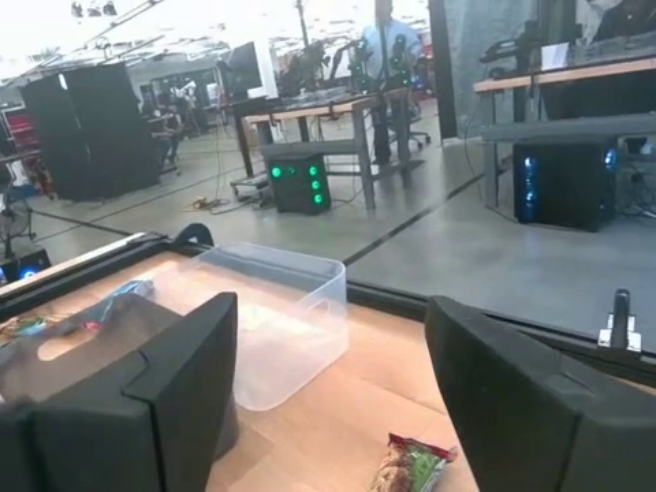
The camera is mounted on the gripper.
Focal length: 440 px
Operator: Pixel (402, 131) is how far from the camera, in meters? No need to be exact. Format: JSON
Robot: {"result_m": 3.7}
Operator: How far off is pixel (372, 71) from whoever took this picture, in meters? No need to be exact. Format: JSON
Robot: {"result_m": 3.5}
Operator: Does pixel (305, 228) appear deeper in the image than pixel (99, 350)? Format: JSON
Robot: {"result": true}
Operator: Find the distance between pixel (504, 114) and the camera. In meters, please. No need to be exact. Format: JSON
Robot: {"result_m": 3.2}
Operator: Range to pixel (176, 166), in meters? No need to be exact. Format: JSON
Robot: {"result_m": 4.7}
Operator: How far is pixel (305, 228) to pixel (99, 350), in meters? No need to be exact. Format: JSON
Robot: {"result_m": 3.0}
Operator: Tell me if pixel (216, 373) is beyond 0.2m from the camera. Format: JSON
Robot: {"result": false}
